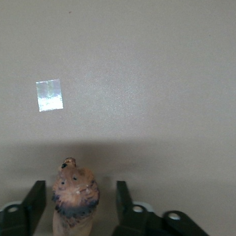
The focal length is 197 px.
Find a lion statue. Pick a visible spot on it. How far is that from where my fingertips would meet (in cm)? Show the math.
Where the fingertips would meet: pixel (80, 190), depth ≈ 16.4 cm
Lion statue: pixel (75, 193), depth ≈ 12.0 cm
Forward = object depth - fingertip depth = 12.0 - 16.4 = -4.4 cm
Right of the fingertips ≈ 0.0 cm
Down from the fingertips ≈ -1.5 cm
Total distance = √(forward² + right² + down²) = √((-4.4)² + 0.0² + (-1.5)²) = 4.6 cm
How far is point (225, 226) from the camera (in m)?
0.190
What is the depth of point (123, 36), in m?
0.195
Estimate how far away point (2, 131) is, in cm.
19.2
